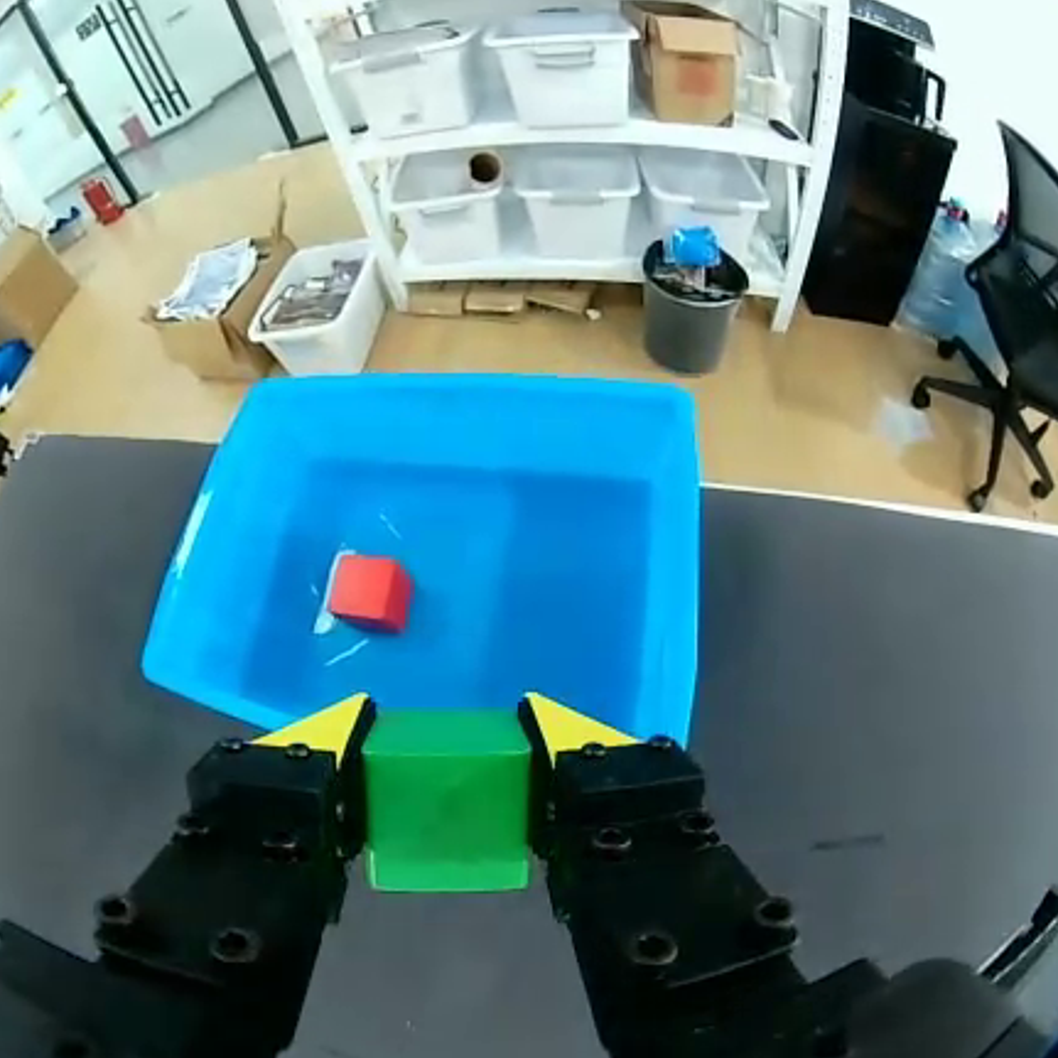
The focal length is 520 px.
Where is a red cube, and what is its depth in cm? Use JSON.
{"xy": [369, 592], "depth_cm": 23.2}
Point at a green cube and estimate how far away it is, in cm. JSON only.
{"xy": [445, 769], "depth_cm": 8.6}
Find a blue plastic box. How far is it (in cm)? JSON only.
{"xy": [533, 504], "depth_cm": 27.0}
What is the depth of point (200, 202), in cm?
232.1
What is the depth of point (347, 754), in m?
0.085
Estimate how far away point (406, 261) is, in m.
1.359
